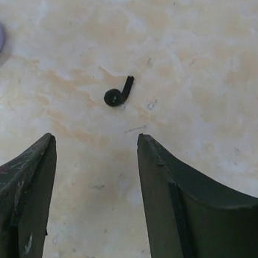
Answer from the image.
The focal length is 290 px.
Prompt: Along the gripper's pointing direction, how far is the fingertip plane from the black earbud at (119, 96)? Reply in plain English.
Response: The black earbud at (119, 96) is 0.081 m ahead.

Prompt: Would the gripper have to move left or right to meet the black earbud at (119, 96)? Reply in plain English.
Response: Easy: right.

